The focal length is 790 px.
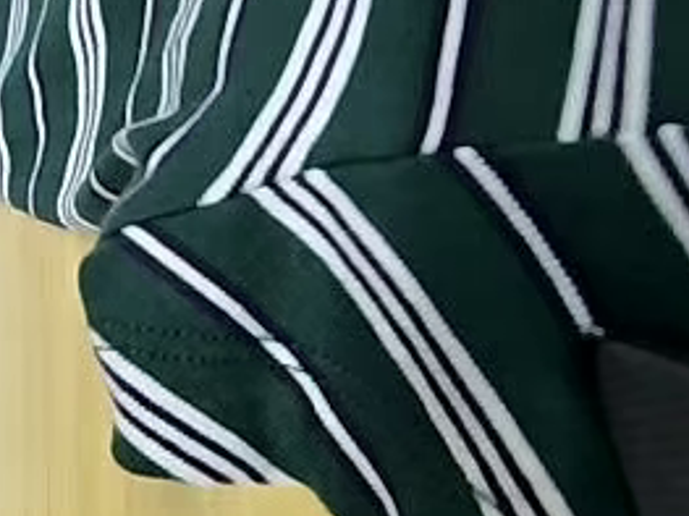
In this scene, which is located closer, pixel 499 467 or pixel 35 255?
pixel 499 467

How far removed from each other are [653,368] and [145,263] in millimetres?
88

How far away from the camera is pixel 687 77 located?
95mm

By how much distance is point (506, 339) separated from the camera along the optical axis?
106 mm

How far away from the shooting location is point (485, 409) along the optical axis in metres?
0.106

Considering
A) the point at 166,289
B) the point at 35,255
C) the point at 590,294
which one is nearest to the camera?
the point at 590,294

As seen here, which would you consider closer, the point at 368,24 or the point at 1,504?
the point at 368,24

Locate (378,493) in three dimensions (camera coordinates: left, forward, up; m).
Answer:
(-0.005, 0.121, -0.035)

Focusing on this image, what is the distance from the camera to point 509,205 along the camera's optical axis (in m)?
0.104

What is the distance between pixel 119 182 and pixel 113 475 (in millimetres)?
65

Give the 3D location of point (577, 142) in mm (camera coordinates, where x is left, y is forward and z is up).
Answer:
(-26, 100, 13)

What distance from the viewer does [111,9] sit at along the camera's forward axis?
0.160 m

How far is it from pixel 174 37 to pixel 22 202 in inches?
2.55

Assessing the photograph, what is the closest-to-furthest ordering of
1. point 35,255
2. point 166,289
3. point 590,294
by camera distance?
point 590,294
point 166,289
point 35,255

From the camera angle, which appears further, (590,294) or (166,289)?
(166,289)

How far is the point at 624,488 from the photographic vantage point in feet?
0.281

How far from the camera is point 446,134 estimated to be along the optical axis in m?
0.109

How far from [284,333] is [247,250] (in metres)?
0.015

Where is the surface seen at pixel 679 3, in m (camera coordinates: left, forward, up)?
(-0.035, 0.095, 0.027)

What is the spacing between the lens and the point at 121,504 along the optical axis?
16.6 centimetres

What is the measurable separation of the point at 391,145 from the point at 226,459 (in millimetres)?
66

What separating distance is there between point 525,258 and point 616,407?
26 millimetres

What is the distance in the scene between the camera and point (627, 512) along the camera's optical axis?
8.7 cm
